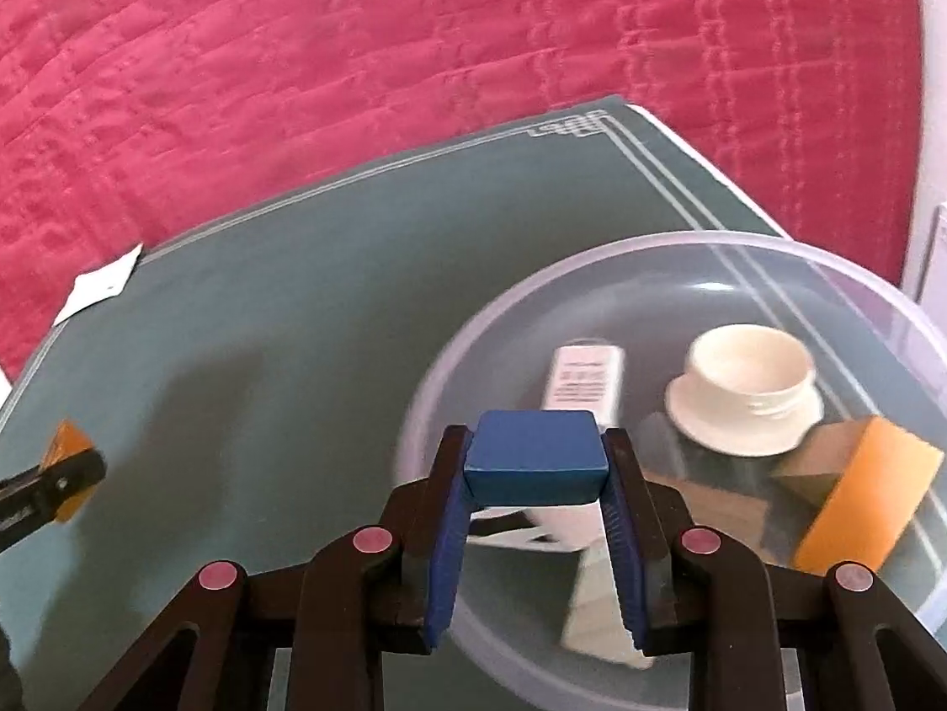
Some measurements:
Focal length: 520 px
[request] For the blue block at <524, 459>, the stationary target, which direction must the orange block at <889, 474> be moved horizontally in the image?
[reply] Left
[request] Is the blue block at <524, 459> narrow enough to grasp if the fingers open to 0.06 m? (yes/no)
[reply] Yes
